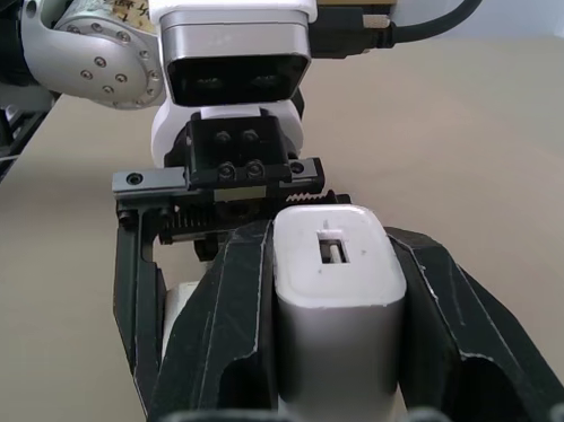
* **point (440,313) observed depth:** 6.4 cm
* **d_depth(point (35,144), point (267,45)):** 23.3 cm
* **pixel of the white charger:** (337,295)
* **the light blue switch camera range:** can't see any light blue switch
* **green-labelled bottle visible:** no
